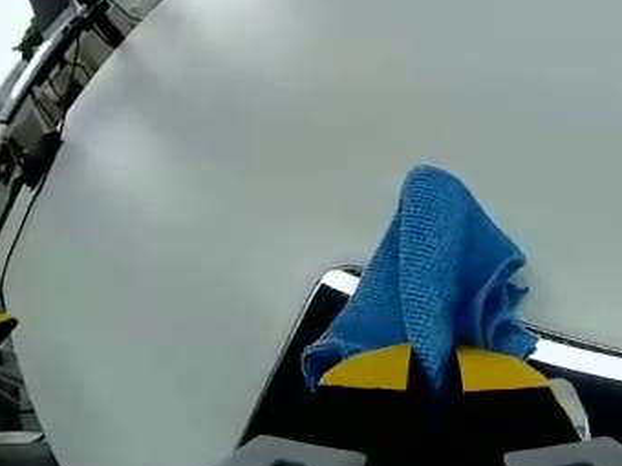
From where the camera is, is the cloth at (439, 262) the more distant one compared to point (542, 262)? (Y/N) N.
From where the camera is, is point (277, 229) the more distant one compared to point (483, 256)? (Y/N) Y.
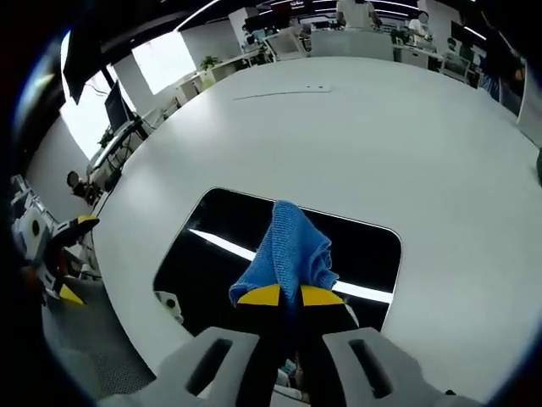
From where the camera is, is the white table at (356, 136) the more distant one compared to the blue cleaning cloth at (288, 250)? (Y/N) Y.
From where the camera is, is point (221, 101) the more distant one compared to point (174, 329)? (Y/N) Y.
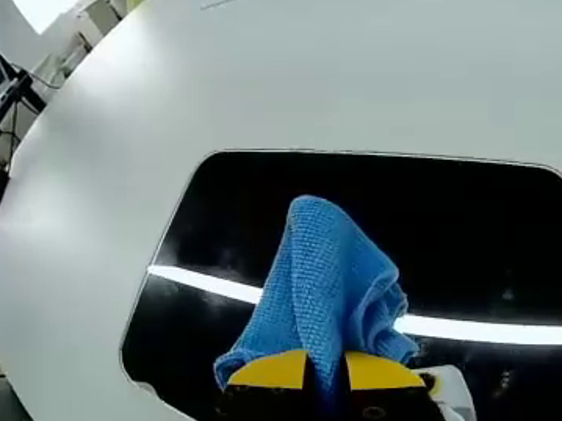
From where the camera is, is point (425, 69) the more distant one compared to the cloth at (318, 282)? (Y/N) Y.
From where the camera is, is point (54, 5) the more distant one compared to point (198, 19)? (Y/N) Y.
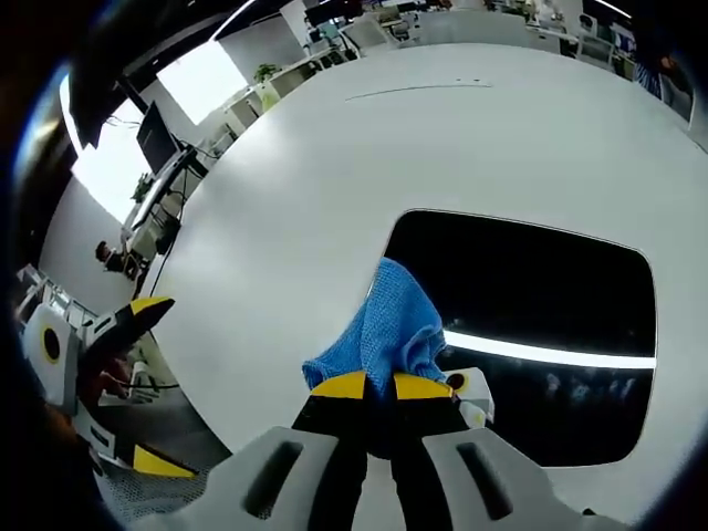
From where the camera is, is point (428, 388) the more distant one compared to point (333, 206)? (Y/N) N.
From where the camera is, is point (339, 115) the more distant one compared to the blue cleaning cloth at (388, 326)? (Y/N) Y.
